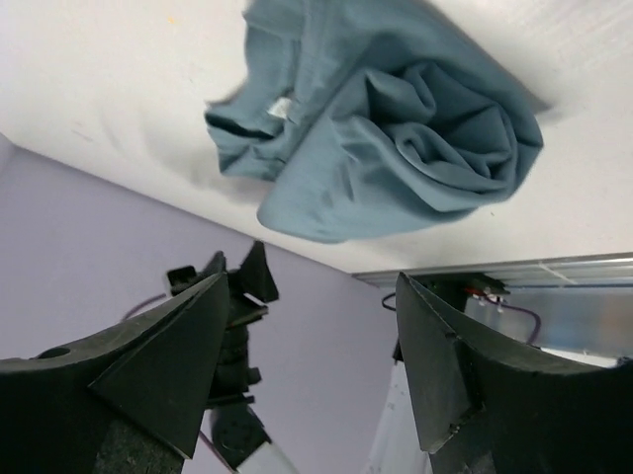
Estimate the camera's range to the cloth @ (x=386, y=127). (Unit: metres) Leave out the unit.
0.196

Which way is the cloth @ (x=386, y=127) from the gripper, left or right?
right

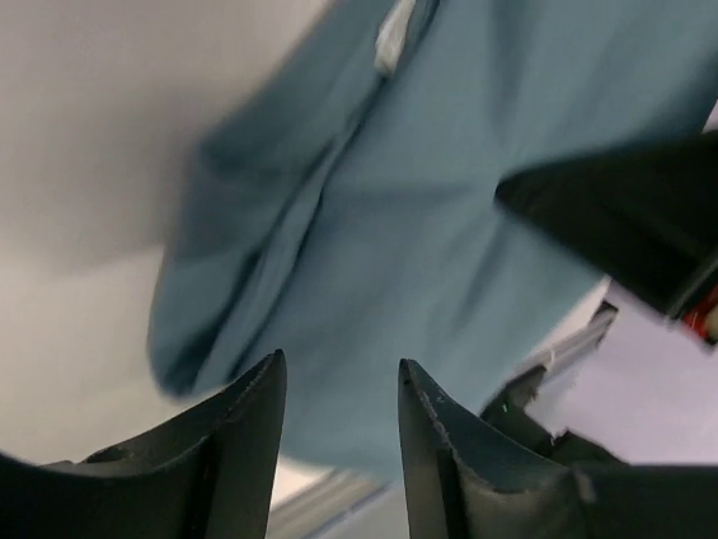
Estimate the camera's range to the cloth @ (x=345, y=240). (Unit: metres) Leave out the unit.
0.195

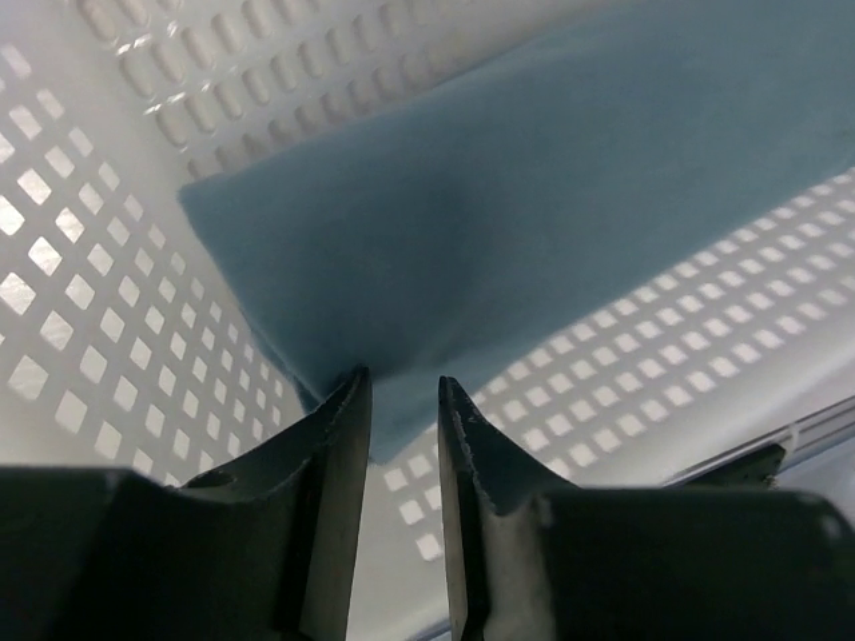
Estimate the camera's range to the cloth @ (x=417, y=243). (Unit: metres) Leave out the unit.
0.132

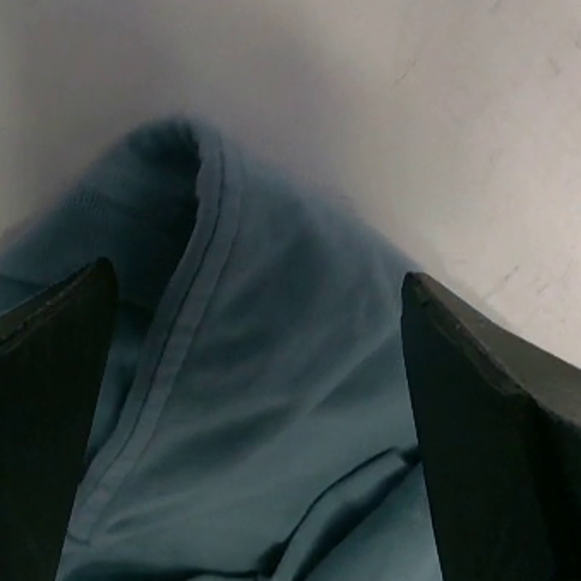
Estimate the camera's range to the cloth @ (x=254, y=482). (Unit: metres) Leave out the unit.
0.186

